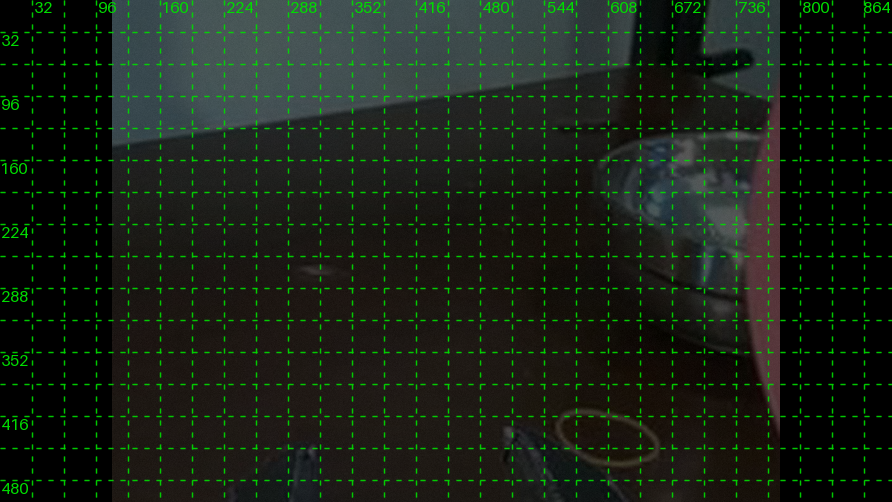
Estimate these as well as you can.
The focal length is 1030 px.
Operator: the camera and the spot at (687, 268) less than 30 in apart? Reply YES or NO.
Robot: YES
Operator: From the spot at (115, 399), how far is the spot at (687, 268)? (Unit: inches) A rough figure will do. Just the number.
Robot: 9
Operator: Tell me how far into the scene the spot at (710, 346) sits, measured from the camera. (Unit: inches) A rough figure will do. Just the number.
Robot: 17
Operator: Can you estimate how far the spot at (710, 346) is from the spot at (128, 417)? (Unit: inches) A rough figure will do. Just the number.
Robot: 10
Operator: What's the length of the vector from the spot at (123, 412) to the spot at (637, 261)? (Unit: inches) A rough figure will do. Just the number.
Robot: 9
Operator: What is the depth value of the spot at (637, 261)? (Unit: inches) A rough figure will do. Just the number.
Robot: 18
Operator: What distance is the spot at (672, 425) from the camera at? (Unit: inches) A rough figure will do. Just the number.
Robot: 16
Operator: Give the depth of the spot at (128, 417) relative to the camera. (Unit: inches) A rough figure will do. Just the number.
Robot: 16
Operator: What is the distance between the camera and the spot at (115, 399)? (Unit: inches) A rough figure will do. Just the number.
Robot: 16
